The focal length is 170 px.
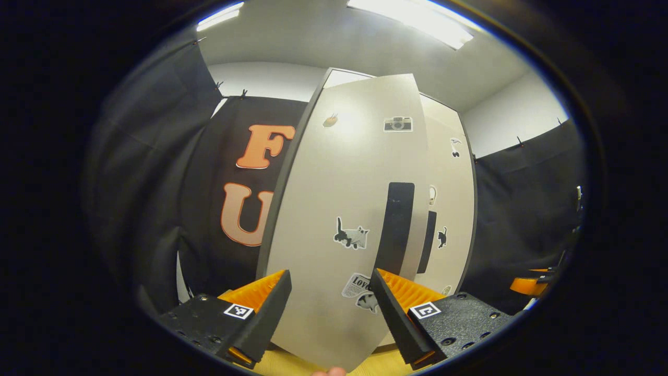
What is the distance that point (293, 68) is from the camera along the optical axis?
1.172 metres

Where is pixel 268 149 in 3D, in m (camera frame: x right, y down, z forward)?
(-0.342, -0.250, 0.823)

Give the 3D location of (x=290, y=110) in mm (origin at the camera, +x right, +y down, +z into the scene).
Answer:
(-266, -575, 925)

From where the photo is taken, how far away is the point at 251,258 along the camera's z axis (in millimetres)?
691

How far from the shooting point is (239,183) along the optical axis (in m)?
0.745

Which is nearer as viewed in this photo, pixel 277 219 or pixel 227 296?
pixel 227 296

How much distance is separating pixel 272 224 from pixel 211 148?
78.3cm

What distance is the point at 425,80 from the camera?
1.218 meters

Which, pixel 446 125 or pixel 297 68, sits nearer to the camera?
pixel 446 125

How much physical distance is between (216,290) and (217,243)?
1.162 feet

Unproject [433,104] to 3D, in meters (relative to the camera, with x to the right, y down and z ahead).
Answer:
(0.371, -0.360, 0.449)

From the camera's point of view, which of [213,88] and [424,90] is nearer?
[213,88]

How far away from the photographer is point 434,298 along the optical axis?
0.073 metres

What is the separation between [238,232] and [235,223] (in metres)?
0.054

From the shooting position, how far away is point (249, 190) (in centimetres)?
74.6

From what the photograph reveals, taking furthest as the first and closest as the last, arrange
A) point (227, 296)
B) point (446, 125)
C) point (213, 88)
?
point (213, 88), point (446, 125), point (227, 296)

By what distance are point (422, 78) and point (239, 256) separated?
2.324 metres

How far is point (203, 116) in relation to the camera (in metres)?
0.663

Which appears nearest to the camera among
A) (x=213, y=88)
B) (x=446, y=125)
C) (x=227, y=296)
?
(x=227, y=296)

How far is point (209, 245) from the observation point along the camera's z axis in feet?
2.142

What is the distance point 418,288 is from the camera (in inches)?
3.71

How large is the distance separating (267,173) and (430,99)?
81.9 cm

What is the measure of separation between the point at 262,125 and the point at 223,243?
777 millimetres
